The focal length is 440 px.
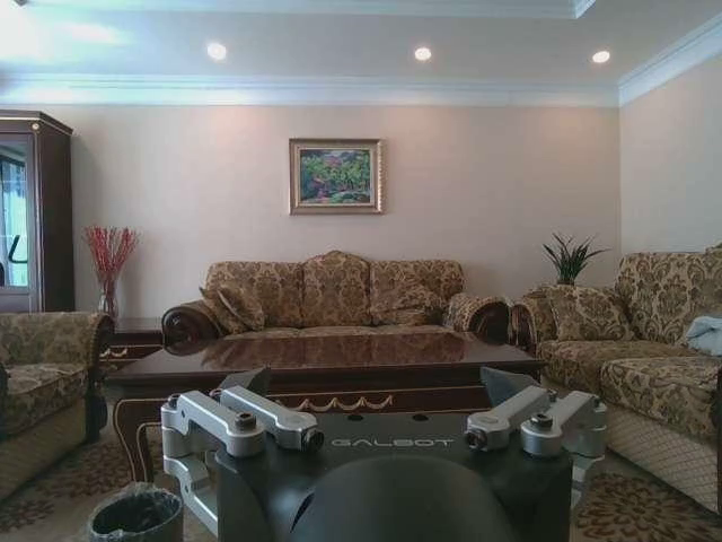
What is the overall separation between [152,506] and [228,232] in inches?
107.12

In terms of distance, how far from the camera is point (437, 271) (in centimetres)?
353.1

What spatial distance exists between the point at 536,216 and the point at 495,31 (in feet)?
5.179

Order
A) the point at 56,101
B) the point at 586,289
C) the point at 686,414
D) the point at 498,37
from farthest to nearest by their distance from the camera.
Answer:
the point at 56,101, the point at 498,37, the point at 586,289, the point at 686,414

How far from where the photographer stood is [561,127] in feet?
12.879

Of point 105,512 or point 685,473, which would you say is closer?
point 105,512

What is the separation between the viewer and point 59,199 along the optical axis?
3425mm

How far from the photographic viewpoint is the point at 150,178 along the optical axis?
12.025 ft

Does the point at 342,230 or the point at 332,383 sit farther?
the point at 342,230

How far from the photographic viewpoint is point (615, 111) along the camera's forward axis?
3.966 meters

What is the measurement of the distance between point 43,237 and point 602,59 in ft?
14.819

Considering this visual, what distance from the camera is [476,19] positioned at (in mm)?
2908

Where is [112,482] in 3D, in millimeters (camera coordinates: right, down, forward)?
(-1027, 879, 1847)

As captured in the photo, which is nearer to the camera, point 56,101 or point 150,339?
point 150,339

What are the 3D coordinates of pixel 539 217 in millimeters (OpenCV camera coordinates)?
(1624, -502, 3896)

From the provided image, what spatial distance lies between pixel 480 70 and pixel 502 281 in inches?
71.10

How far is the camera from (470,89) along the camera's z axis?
3.855m

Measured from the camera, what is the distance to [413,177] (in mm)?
3827

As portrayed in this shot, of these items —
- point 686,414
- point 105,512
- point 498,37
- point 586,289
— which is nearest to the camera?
point 105,512

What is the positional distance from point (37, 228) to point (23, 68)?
136.3 centimetres

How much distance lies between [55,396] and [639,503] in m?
2.357

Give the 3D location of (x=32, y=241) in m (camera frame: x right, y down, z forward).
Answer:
(-2.356, -0.241, 3.189)

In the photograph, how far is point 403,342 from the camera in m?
2.268
